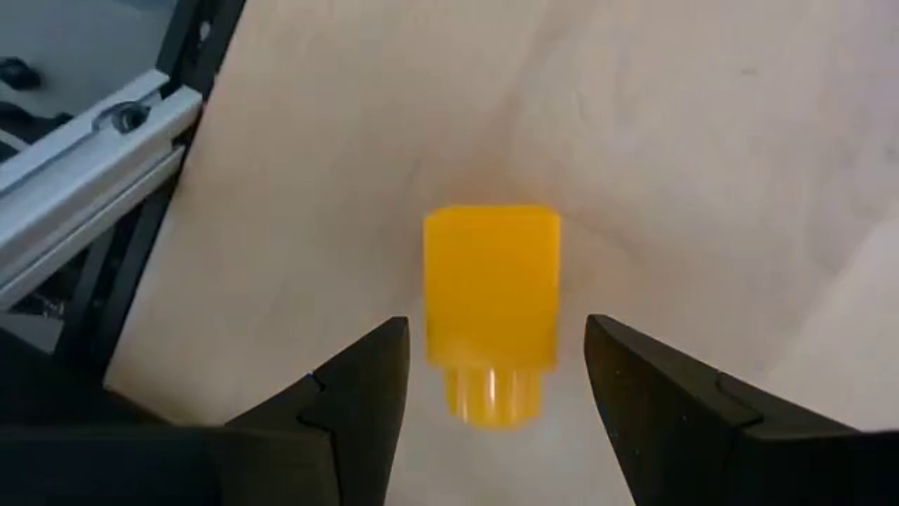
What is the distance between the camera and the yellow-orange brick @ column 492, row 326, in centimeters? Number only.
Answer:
10.4
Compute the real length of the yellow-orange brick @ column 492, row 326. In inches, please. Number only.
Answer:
2.1
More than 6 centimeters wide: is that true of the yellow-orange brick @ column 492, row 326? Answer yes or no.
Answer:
no
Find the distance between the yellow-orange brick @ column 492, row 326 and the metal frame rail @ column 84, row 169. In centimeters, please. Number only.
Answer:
11.5
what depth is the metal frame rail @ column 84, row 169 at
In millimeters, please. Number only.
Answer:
120
